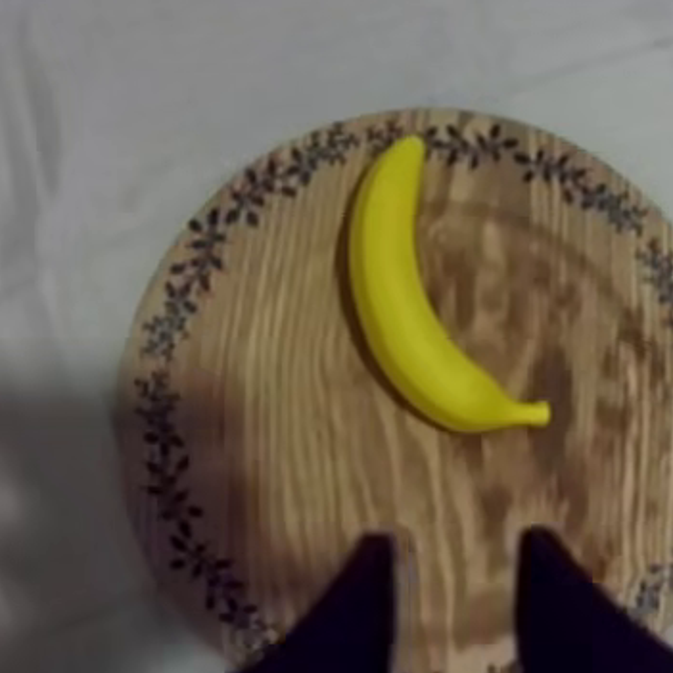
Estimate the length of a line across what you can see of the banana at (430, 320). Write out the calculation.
Physical size ≈ 14.6 cm
Endpoints: (362, 179), (483, 429)
Size in the image = √((483 - 362)² + (429 - 179)²) = 278 px
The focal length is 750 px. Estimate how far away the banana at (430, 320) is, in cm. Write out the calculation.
Distance = focal length × physical size / size in the image = 750 × 14.6 / 278 = 39.4 cm
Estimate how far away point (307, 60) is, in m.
0.419
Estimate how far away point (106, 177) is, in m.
0.387
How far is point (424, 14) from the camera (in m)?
0.437
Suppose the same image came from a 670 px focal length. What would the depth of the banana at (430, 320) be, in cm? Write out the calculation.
Distance = focal length × physical size / size in the image = 670 × 14.6 / 278 = 35.2 cm
